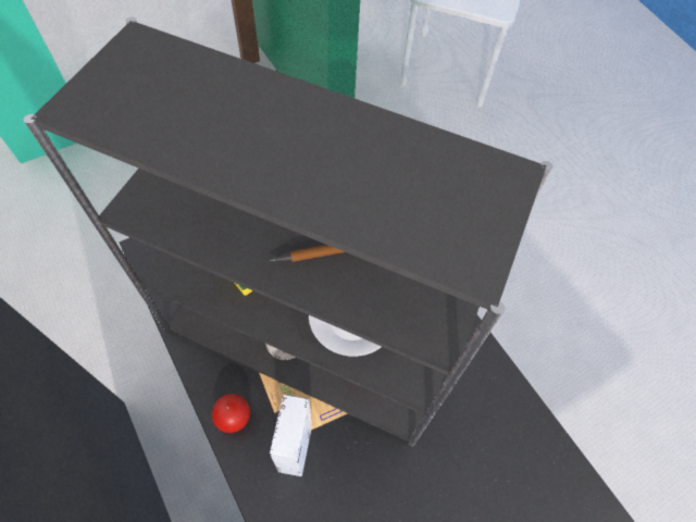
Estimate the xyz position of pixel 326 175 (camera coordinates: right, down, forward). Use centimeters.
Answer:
(-2.2, -8.7, 55.7)

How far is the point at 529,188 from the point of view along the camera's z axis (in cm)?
55.7

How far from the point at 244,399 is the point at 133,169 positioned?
166.3 centimetres

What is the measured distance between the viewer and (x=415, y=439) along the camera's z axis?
3.089 feet

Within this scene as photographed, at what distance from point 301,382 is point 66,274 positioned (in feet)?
4.724

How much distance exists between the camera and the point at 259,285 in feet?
2.314

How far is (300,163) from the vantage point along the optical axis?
564 millimetres

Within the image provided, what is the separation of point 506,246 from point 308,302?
27.4cm

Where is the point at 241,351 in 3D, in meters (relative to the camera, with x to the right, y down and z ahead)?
(-0.205, 0.175, 1.059)

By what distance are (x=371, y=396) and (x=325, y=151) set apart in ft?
1.920

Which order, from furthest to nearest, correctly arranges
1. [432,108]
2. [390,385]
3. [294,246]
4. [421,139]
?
[432,108], [390,385], [294,246], [421,139]

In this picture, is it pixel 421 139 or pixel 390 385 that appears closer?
pixel 421 139

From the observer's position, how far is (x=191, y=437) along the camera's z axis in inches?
70.68

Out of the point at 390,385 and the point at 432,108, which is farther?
the point at 432,108

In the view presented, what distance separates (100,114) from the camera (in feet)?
1.929

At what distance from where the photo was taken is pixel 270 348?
102.2 cm

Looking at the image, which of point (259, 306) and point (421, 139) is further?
point (259, 306)

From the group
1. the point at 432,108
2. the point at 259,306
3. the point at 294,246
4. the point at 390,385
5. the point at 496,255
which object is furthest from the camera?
the point at 432,108

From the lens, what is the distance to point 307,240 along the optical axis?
0.741m

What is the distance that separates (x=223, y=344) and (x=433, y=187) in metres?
0.652

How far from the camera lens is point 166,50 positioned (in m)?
0.641

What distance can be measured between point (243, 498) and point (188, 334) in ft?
1.060

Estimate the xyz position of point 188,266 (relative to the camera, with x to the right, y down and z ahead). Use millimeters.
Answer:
(-271, 10, 931)
